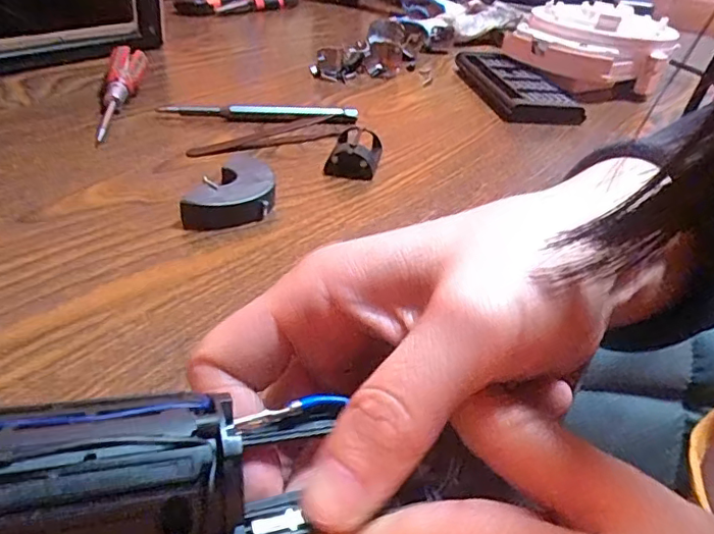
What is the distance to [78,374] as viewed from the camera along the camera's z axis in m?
0.19

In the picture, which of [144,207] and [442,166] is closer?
[144,207]

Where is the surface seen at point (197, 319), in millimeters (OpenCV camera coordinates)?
(-62, 21, 223)

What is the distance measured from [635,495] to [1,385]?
0.18 metres

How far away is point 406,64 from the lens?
0.56m

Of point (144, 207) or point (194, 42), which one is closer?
point (144, 207)

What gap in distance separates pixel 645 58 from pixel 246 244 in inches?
17.34

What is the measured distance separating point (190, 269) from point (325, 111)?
0.21 meters

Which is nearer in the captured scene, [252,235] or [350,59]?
[252,235]

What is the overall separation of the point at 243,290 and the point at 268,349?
105mm

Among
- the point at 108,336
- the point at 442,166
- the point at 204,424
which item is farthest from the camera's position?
the point at 442,166

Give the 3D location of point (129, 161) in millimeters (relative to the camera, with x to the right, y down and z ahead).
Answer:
(-133, -62, 333)

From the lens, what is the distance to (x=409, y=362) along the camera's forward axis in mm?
117

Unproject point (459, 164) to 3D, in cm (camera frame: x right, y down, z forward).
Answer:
(6.8, -6.8, 37.8)

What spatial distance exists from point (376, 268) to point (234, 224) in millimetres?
162

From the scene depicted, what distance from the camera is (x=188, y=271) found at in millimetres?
248

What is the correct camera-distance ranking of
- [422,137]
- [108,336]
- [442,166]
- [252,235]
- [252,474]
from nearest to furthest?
1. [252,474]
2. [108,336]
3. [252,235]
4. [442,166]
5. [422,137]

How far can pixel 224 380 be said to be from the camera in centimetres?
13.9

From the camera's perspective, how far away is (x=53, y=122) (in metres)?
0.36

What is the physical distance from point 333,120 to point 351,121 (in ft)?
0.04

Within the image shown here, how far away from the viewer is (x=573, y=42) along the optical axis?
51.4cm

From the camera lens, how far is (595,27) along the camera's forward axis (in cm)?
52.0

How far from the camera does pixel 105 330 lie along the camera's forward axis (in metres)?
0.21
